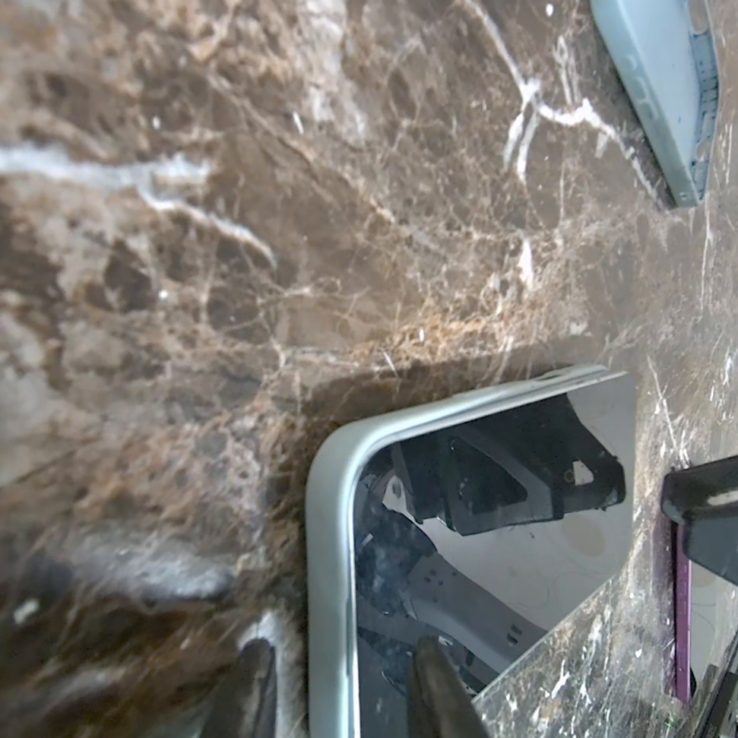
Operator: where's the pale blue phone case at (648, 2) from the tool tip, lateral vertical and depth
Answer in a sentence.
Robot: It needs 13.3 cm to the right, 12.3 cm up and 19.5 cm forward.
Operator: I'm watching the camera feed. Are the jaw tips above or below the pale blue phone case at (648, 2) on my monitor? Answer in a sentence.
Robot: The jaw tips appear below the pale blue phone case at (648, 2) in the image.
